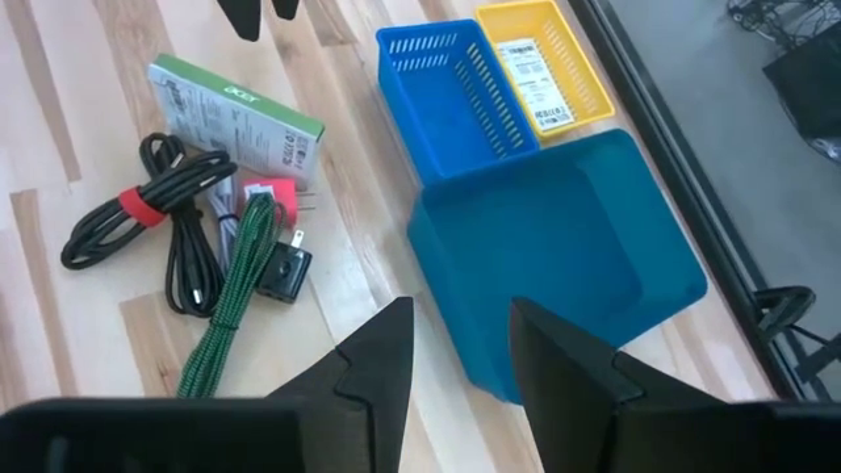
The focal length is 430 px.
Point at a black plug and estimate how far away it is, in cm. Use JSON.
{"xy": [284, 273], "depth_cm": 31.8}
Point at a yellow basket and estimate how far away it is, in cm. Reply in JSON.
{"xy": [523, 20], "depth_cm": 47.4}
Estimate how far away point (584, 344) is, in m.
0.077
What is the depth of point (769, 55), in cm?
245.1
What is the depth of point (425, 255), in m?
0.367
